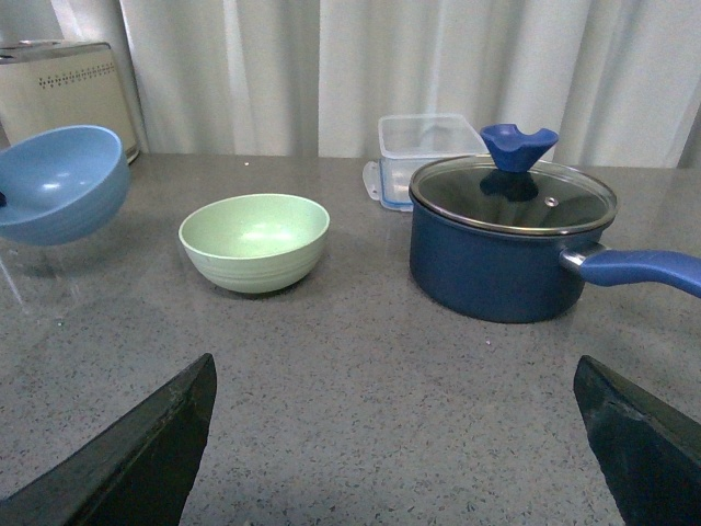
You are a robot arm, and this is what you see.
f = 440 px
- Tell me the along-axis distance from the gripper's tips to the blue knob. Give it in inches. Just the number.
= 10.3
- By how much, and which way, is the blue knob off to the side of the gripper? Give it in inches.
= right 4.7
